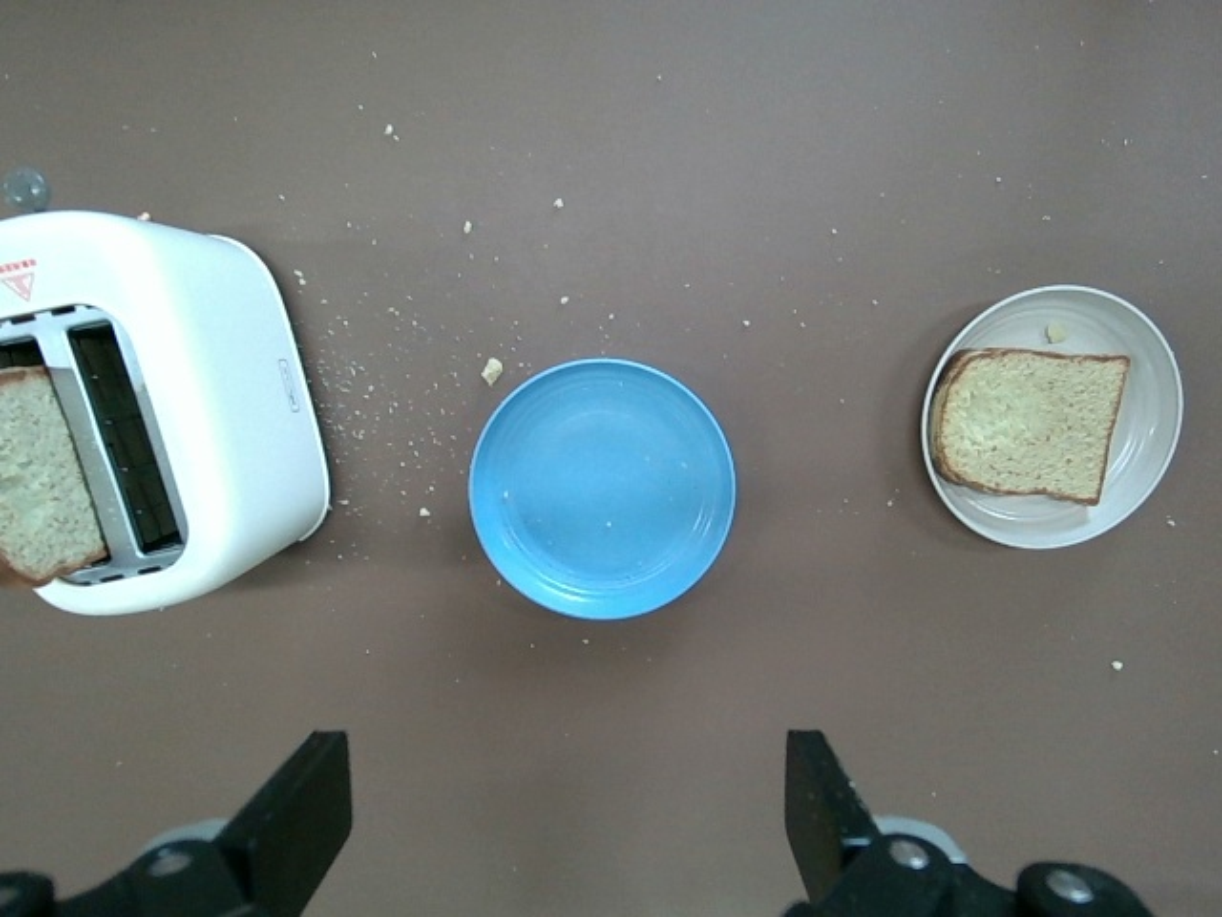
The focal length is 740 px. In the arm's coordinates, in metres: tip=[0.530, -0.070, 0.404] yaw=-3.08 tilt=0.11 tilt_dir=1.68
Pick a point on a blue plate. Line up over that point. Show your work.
Blue plate: pixel (600, 467)
Where the gripper would land: (600, 443)
Offset right in the picture ≈ -0.001 m
Offset up in the picture ≈ -0.018 m
Picture right, in the arm's axes = (cos(yaw), sin(yaw)) = (cos(-3.08), sin(-3.08)) = (-0.998, -0.062)
Picture up, in the arm's axes = (-sin(yaw), cos(yaw)) = (0.062, -0.998)
Move = offset right · picture right + offset up · picture up = -0.001 · (-0.998, -0.062) + (-0.018) · (0.062, -0.998) = (0.000, 0.018) m
New position = tip + move = (0.530, -0.070) + (0.000, 0.018) = (0.530, -0.052) m
Distance to move = √(0.000² + 0.018²) = 0.018 m
Lined up before moving (within 0.02 m)? 0.018 < 0.02, so yes
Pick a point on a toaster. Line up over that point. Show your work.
Toaster: pixel (155, 323)
Where the gripper would land: (600, 443)
Offset right in the picture ≈ -0.234 m
Offset up in the picture ≈ 0.096 m
Picture right, in the arm's axes = (cos(yaw), sin(yaw)) = (cos(-3.08), sin(-3.08)) = (-0.998, -0.062)
Picture up, in the arm's axes = (-sin(yaw), cos(yaw)) = (0.062, -0.998)
Move = offset right · picture right + offset up · picture up = -0.234 · (-0.998, -0.062) + 0.096 · (0.062, -0.998) = (0.239, -0.081) m
New position = tip + move = (0.530, -0.070) + (0.239, -0.081) = (0.769, -0.151) m
Distance to move = √(0.239² + (-0.081)²) = 0.252 m
Lined up before moving (within 0.02 m)? 0.252 ≥ 0.02, so no
